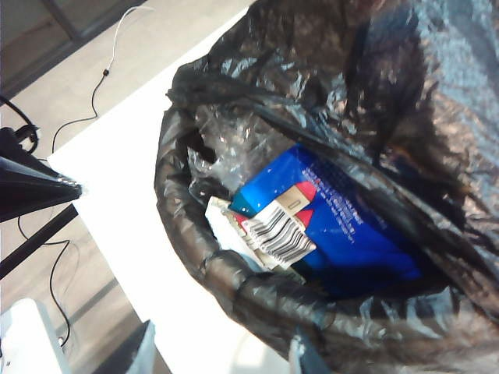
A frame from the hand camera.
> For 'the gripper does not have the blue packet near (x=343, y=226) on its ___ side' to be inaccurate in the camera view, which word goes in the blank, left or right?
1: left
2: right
2
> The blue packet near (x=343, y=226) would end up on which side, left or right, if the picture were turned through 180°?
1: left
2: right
1
